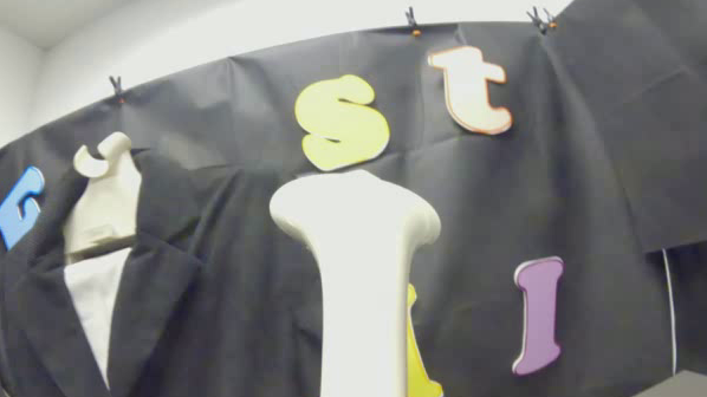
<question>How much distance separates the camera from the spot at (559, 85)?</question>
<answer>87.3cm</answer>
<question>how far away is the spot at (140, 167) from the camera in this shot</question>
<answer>34.5cm</answer>
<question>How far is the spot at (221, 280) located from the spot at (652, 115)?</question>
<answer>86.5cm</answer>
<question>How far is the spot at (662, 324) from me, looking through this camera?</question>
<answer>66.9cm</answer>
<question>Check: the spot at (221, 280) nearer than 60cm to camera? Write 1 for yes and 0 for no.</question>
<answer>1</answer>
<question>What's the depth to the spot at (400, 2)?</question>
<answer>111.7cm</answer>
